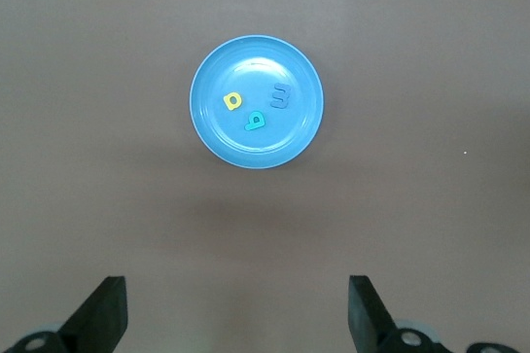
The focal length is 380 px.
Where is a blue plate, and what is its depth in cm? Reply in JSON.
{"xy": [256, 88], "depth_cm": 57.1}
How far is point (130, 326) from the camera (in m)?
0.65
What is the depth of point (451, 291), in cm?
63.5
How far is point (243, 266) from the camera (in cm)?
62.8
